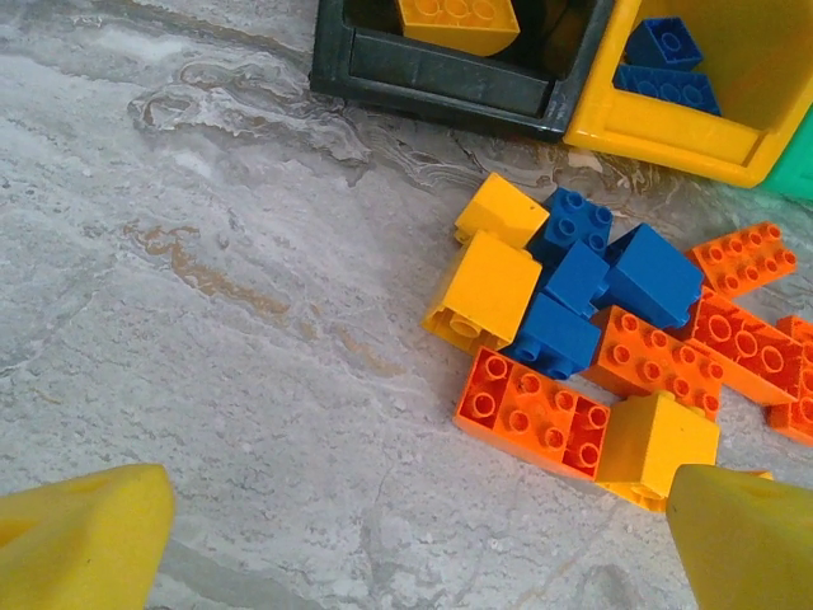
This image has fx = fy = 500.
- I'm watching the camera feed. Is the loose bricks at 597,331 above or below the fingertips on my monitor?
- above
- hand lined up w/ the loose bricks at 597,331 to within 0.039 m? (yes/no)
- no
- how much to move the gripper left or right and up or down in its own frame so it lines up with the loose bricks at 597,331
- 0.074 m right / 0.026 m down
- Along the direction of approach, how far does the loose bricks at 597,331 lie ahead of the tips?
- 0.113 m
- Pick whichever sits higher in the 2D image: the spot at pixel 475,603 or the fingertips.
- the fingertips
